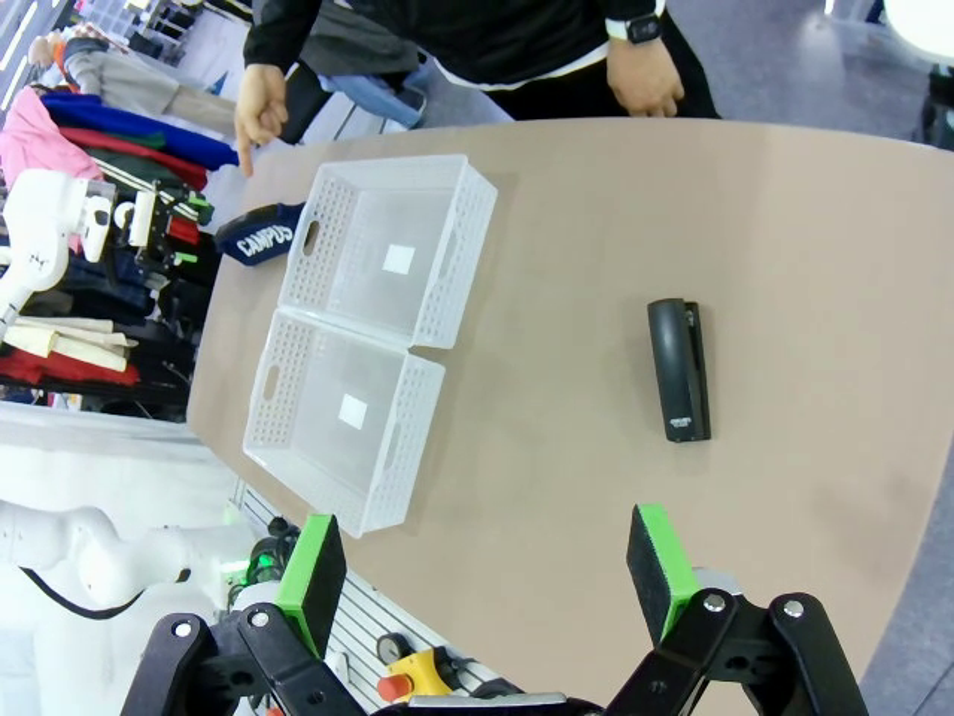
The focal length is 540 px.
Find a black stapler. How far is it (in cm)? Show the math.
Position in the image: (674, 316)
Edges: (672, 298), (688, 440)
Size in the image = sqrt((688 - 672)^2 + (440 - 298)^2) = 143 px
Real size: about 11.4 cm
Depth = focal length * real size / size in the image = 540 * 11.4 / 143 = 43.0 cm
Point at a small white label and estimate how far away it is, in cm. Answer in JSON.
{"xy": [398, 257], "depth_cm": 69.0}
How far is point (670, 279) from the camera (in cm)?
46.6
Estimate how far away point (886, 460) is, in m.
0.33
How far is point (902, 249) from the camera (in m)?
0.34
